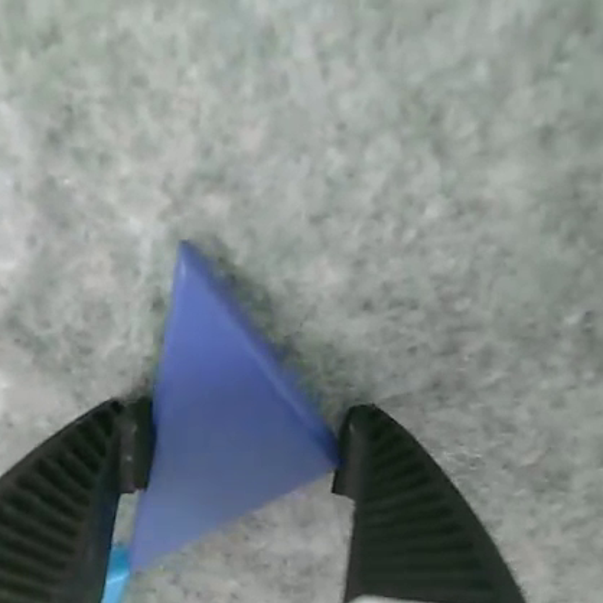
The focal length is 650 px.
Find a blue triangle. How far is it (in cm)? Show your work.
Position in the image: (243, 437)
Edge pixels: (153, 404), (330, 432)
Apparent size = sqrt((330 - 153)**2 + (432 - 404)**2) = 179 px
Physical size ~ 3.4 cm
Distance = focal length * physical size / apparent size = 650 * 3.4 / 179 = 12.3 cm
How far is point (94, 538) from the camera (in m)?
0.097
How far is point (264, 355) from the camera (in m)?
0.117
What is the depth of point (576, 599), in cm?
14.8
